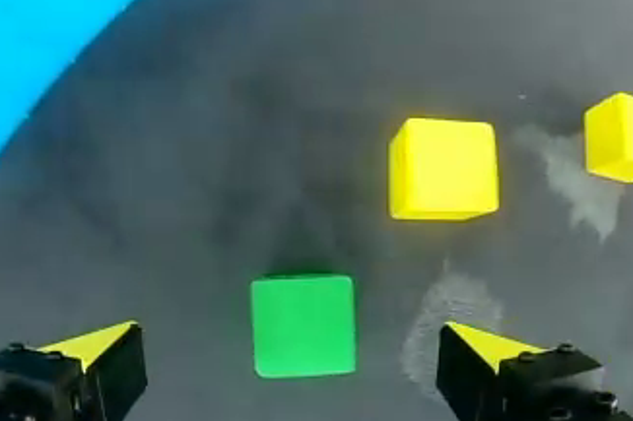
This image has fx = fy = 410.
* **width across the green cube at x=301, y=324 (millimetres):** 29
